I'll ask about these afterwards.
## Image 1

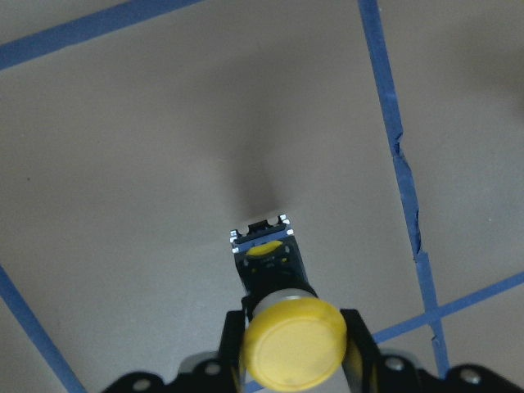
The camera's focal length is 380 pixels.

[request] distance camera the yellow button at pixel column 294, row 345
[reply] 13.6 cm
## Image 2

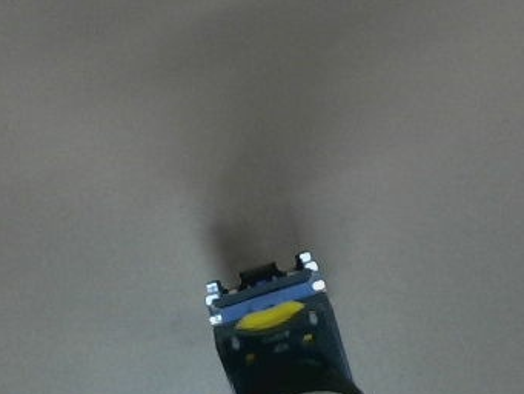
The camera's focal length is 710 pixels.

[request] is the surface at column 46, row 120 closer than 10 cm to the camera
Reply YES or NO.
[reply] NO
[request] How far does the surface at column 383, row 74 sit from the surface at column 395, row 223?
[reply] 4.4 cm
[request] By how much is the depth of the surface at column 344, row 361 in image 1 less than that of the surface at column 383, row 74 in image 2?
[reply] 5.5 cm
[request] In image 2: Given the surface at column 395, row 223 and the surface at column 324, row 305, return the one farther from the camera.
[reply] the surface at column 395, row 223
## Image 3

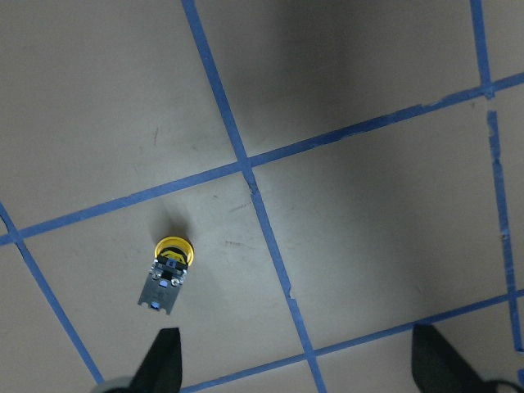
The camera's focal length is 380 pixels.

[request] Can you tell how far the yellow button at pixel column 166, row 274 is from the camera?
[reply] 34.4 cm
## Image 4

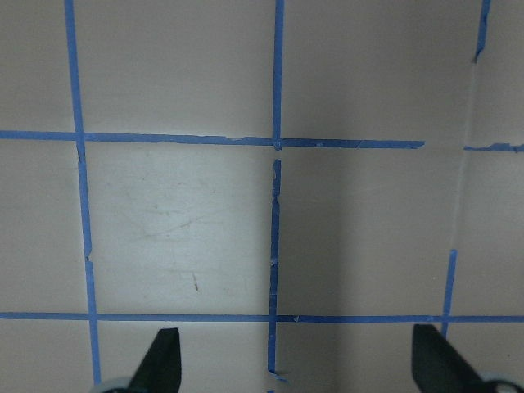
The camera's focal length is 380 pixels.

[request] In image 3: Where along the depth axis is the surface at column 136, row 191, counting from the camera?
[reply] 35.1 cm
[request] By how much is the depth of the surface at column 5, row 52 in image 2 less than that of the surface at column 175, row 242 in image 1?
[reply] 3.6 cm
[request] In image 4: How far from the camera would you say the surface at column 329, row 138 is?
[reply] 47.0 cm
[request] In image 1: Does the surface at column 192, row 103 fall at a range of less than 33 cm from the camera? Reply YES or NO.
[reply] YES
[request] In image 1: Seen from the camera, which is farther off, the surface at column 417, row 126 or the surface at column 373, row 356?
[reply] the surface at column 417, row 126
